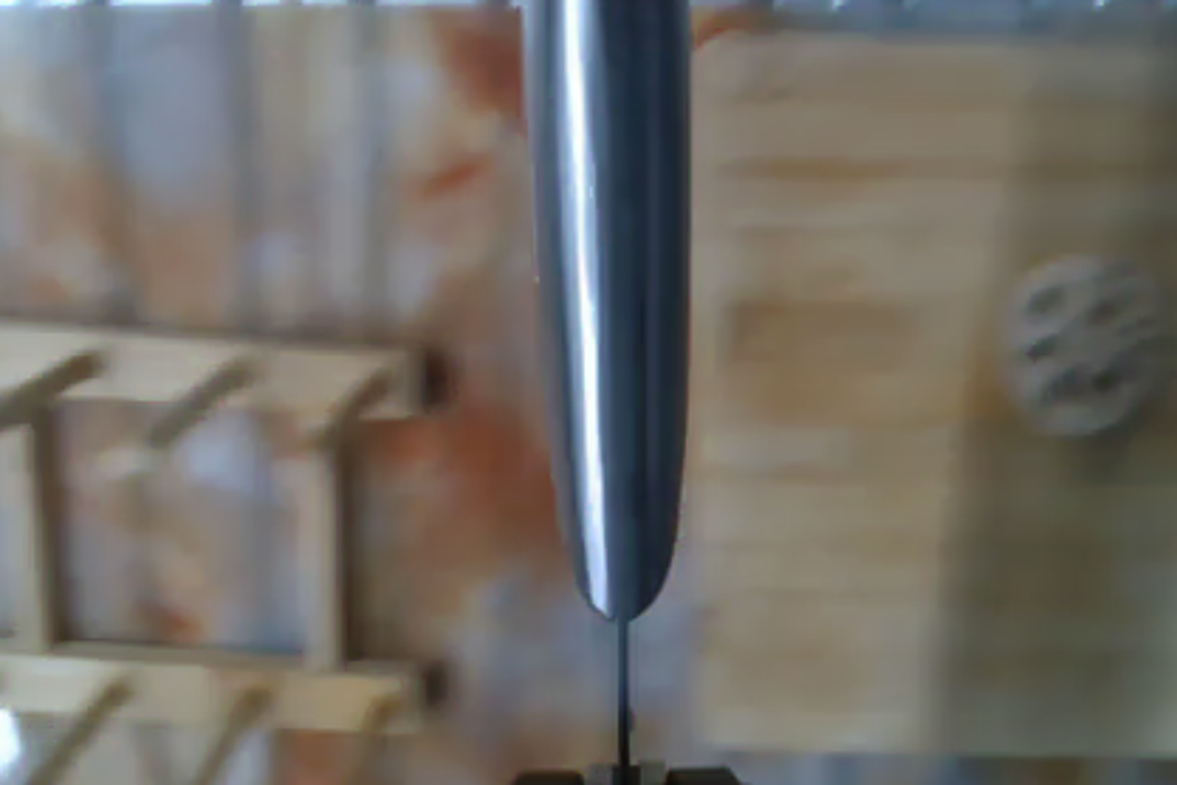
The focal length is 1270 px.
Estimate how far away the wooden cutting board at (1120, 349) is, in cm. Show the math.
True size: about 23.0 cm
Edges: (1114, 755), (1125, 49)
Size in the image = sqrt((1125 - 1114)^2 + (755 - 49)^2) = 706 px
Distance from the camera = focal length * true size / size in the image = 1270 * 23.0 / 706 = 41.4 cm
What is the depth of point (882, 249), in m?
0.39
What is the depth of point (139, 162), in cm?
39.4
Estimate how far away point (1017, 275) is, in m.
0.39
